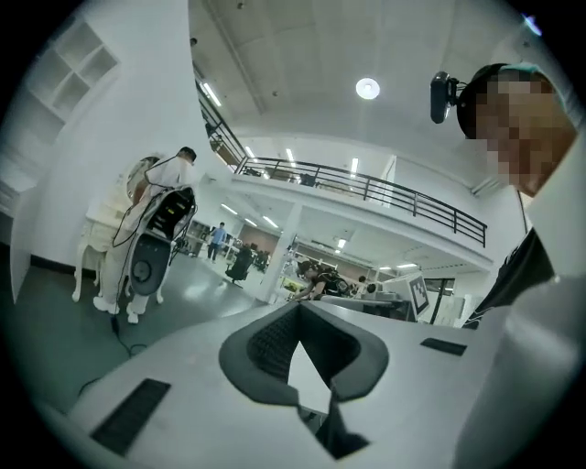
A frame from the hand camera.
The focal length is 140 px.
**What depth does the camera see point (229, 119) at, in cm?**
488.0 cm from the camera.

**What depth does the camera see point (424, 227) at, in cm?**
230.6 cm from the camera.

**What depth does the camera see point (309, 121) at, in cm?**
378.0 cm from the camera.

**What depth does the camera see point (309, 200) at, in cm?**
312.6 cm from the camera.

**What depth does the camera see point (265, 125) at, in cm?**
438.9 cm from the camera.

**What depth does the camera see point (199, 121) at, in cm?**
127.5 cm from the camera.

